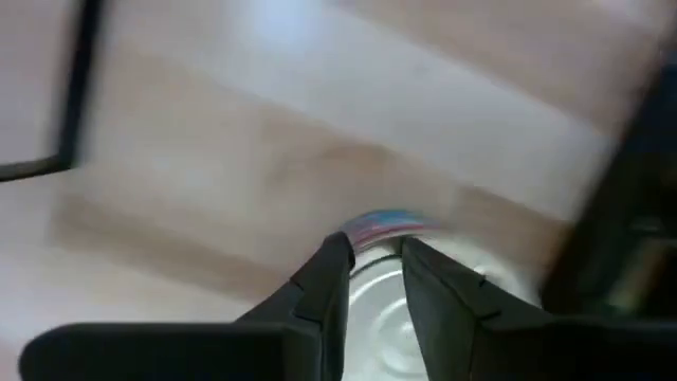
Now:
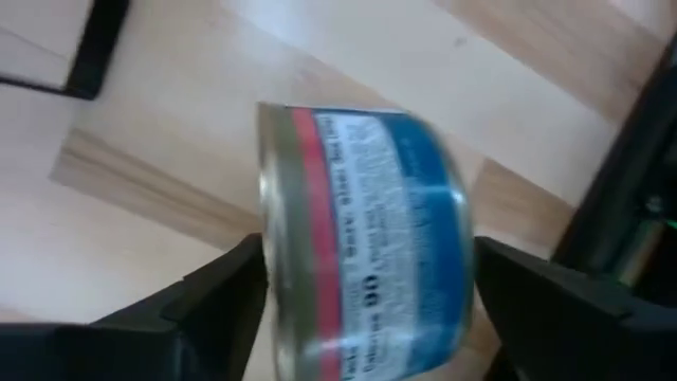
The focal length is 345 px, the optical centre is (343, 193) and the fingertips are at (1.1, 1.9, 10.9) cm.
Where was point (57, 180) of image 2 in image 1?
[57, 240]
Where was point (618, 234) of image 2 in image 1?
[615, 252]
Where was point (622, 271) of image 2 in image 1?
[622, 290]
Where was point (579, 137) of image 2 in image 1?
[567, 151]
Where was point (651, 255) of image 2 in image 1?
[653, 274]
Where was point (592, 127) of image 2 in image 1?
[582, 139]
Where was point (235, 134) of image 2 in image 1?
[221, 187]
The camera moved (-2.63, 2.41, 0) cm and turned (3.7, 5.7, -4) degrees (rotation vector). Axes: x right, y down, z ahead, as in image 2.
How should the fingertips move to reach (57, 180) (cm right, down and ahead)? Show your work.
Match in image 1: (57, 240)
Lens distortion: small
With the camera's turn undone = (57, 240) rotated by (-3.7, -5.7, 4) degrees = (-13, 245)
Shift in x = -13 - 57 = -70 px
Pixels from centre = -13 - 343 = -356 px
Depth = (focal length * move right - pixels from centre * move ahead) / shift = (345 * (-2.63) - (-356) * 0) / (-70) = (-907.35 - 0) / (-70) = -907.35 / (-70) = 13.0 cm
Right of the camera = (x - centre x) * depth / focal length = (57 - 343) * 13.0 / 345 = -10.8 cm
Down from the camera = (y - centre y) * depth / focal length = (180 - 193) * 13.0 / 345 = -0.5 cm
Offset = (right, down, depth) - fingertips = (-10.8, -0.5, 13.0) - (1.1, 1.9, 10.9) = (-11.9, -2.4, 2.1) cm
Is that point where the fingertips would close? no
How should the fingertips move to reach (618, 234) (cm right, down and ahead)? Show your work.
Match in image 1: (615, 252)
Lens distortion: small
With the camera's turn undone = (615, 252) rotated by (-3.7, -5.7, 4) degrees = (561, 287)
Shift in x = 561 - 618 = -57 px
Pixels from centre = 561 - 343 = 218 px
Depth = (focal length * move right - pixels from centre * move ahead) / shift = (345 * (-2.63) - 218 * 0) / (-57) = (-907.35 - 0) / (-57) = -907.35 / (-57) = 15.9 cm
Right of the camera = (x - centre x) * depth / focal length = (618 - 343) * 15.9 / 345 = 12.7 cm
Down from the camera = (y - centre y) * depth / focal length = (234 - 193) * 15.9 / 345 = 1.9 cm
Offset = (right, down, depth) - fingertips = (12.7, 1.9, 15.9) - (1.1, 1.9, 10.9) = (11.6, 0.0, 5.0) cm
Is that point where the fingertips would close? no
